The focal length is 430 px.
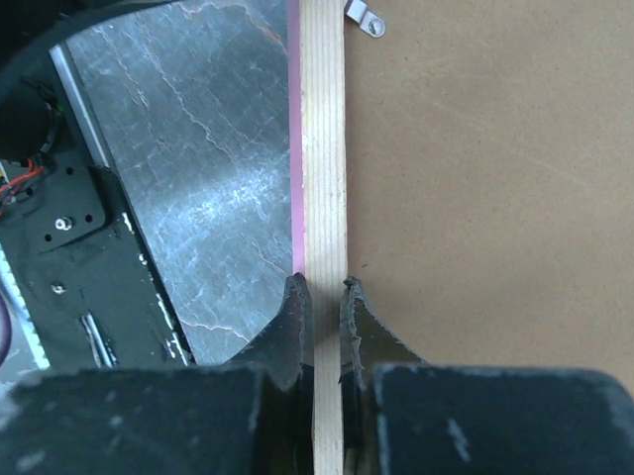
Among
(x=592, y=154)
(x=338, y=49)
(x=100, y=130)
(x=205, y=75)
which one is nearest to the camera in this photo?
(x=338, y=49)

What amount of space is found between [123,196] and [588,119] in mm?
319

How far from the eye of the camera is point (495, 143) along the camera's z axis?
0.158 m

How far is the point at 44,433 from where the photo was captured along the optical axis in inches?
1.23

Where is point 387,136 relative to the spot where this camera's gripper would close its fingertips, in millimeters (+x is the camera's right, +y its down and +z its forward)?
(22, -56, 12)

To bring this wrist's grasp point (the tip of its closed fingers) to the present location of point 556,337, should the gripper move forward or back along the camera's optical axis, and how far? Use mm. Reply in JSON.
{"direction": "forward", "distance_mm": 26}

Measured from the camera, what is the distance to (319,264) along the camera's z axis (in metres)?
0.133

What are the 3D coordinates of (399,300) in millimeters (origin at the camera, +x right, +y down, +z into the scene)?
(33, 25, 167)

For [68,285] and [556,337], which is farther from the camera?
[68,285]

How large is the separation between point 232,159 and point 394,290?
0.199 meters

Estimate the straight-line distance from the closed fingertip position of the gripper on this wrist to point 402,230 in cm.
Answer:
3.7

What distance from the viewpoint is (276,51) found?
0.312 metres

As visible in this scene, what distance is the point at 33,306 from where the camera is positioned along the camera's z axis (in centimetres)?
35.8

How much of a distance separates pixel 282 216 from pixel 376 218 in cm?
16.2

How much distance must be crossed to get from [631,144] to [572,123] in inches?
1.04

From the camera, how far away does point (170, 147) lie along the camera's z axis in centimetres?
33.3

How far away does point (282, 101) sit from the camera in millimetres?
313

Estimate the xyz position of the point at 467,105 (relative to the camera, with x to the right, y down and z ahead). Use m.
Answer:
(0.056, -0.050, 0.158)

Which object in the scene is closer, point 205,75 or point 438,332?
point 438,332

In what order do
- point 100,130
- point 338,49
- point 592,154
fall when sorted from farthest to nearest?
1. point 100,130
2. point 592,154
3. point 338,49

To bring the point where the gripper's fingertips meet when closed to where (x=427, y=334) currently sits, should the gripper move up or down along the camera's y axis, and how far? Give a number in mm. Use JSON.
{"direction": "down", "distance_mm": 22}

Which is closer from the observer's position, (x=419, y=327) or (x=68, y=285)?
(x=419, y=327)

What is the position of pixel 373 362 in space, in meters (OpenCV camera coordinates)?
(0.010, 0.023, 0.077)

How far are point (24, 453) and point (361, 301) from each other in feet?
0.300

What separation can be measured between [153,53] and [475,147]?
0.275 metres

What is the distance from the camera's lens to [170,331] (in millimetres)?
340

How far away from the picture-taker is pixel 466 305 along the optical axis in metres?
0.167
